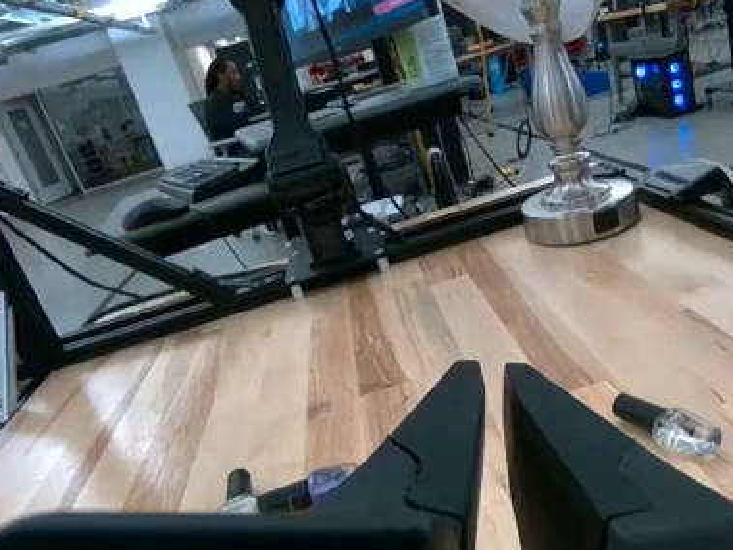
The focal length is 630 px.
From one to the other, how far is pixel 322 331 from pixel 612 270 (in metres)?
0.291

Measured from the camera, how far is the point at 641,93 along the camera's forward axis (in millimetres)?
4801

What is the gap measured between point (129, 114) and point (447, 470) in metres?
5.546

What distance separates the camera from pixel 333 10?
4.100 feet

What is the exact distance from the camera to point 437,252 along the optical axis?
29.50 inches

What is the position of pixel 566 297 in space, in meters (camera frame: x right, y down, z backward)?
(0.180, 0.020, -0.539)

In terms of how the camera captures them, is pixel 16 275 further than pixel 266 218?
No

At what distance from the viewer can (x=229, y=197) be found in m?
1.197

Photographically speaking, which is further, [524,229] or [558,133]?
[524,229]

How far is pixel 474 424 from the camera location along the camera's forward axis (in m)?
0.080

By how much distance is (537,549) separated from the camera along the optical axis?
7.9 centimetres

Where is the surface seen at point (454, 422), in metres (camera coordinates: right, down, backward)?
(0.012, 0.019, -0.079)

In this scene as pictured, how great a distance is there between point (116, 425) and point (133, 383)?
0.088 metres

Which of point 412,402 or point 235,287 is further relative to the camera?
point 235,287

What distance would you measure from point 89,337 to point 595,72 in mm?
5361

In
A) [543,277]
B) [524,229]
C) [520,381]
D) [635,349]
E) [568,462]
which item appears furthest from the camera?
[524,229]

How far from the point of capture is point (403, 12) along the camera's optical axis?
108.0 cm

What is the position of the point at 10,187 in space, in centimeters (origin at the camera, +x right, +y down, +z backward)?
(-39.0, -9.7, -72.9)

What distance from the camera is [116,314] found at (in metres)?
0.854

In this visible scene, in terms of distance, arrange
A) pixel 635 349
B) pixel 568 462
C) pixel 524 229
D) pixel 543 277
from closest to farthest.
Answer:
pixel 568 462 < pixel 635 349 < pixel 543 277 < pixel 524 229

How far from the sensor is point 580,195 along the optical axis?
2.143 feet

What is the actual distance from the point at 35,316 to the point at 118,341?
0.304ft

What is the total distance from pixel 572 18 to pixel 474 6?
0.118m
